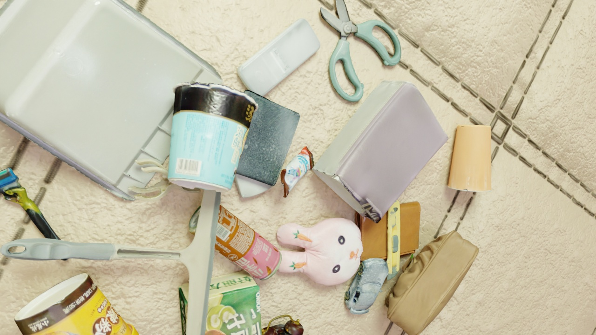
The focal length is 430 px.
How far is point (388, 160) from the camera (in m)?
0.655
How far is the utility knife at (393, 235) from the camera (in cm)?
76.7
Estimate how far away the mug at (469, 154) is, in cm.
81.2
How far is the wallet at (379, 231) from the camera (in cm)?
78.7
